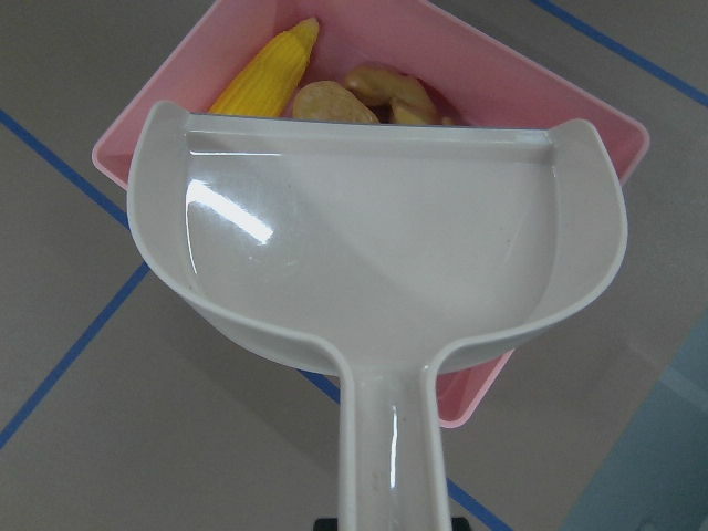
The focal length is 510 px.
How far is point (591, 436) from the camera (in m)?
0.402
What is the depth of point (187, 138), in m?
0.248
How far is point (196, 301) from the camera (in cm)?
15.6
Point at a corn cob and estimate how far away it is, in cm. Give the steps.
Pixel: (261, 91)
Edges: (253, 57), (292, 93)
Apparent span = √((292 - 253)² + (93 - 57)²) = 53 px
True span ≈ 4.5 cm
Distance = focal length · true span / apparent span = 510 · 4.5 / 53 = 43.3 cm
